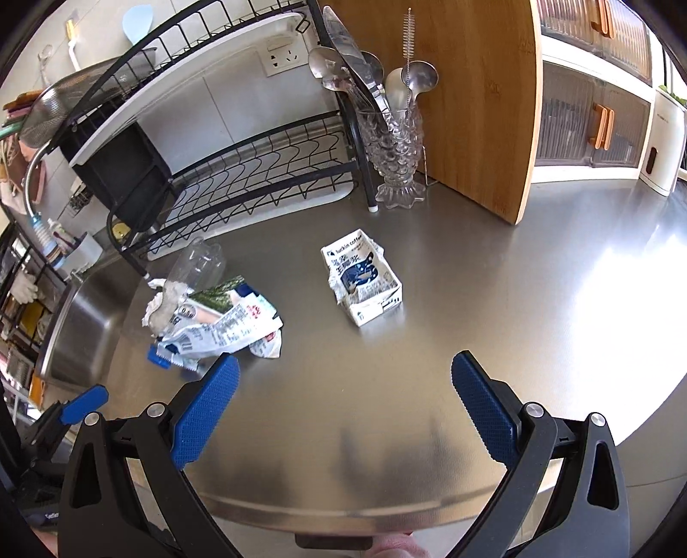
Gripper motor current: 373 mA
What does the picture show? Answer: A gripper with blue pads is over a metal kitchen counter holding a small open carton, a pile of crumpled packaging, a black dish rack and a glass of utensils.
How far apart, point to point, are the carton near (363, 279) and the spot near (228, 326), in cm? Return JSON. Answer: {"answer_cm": 12.7}
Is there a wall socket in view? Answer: Yes, there is
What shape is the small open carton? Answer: Rectangular, like a box
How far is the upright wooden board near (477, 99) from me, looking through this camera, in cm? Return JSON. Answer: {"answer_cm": 18.8}
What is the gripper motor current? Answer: The gripper motor current is 373 mA.
